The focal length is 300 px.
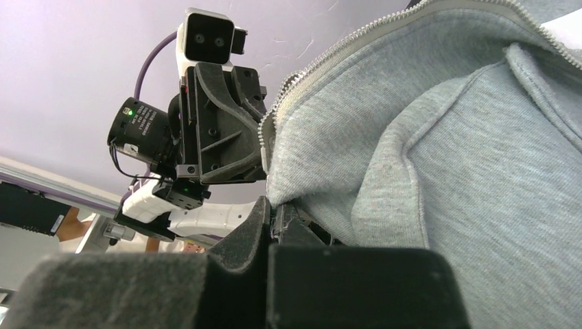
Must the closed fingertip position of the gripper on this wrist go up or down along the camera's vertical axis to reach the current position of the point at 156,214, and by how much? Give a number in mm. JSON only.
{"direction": "down", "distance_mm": 62}

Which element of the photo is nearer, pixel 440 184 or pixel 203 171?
pixel 440 184

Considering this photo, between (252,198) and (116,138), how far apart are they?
0.579 meters

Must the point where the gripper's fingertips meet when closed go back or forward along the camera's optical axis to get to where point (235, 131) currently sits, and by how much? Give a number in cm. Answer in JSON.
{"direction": "forward", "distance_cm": 7.1}

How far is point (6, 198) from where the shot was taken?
724 millimetres

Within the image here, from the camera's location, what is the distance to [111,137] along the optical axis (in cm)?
28.8

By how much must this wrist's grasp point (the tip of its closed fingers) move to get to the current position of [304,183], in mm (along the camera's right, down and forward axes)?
(14, -10, -14)

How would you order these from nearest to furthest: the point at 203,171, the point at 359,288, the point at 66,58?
the point at 359,288, the point at 203,171, the point at 66,58

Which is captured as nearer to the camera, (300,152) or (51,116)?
(300,152)

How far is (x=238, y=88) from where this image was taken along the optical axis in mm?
247

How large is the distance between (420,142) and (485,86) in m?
0.040

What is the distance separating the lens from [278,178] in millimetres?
135

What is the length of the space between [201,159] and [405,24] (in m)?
0.166

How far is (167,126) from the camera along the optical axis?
1.003ft

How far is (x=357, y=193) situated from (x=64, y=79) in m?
0.751

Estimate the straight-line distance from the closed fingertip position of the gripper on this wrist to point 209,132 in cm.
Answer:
11.4

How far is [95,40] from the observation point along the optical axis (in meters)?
0.624

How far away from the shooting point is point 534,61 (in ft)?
0.425

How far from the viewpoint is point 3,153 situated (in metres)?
0.680

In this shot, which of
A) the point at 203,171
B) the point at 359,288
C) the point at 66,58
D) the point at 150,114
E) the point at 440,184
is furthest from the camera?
the point at 66,58

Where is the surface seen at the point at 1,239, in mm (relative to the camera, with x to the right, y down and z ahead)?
(-1044, 259, 1062)

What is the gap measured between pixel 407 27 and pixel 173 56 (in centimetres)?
64.5

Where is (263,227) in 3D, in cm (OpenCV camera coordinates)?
(-0.9, 2.0, 9.8)

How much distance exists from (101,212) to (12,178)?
0.640ft

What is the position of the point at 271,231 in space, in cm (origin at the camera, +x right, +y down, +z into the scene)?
(-0.7, 2.1, 9.9)

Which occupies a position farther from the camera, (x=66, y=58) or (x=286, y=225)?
(x=66, y=58)

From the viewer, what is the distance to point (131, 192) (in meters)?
0.530
